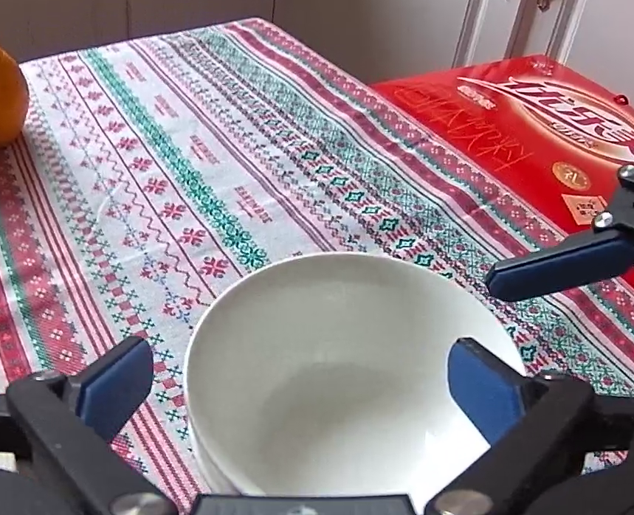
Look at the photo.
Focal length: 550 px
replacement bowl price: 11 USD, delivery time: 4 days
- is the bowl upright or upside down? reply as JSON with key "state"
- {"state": "upright"}
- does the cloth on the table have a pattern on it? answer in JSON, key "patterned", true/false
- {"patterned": true}
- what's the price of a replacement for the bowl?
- 11 USD
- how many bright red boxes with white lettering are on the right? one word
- one
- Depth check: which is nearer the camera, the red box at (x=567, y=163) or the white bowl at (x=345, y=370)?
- the white bowl
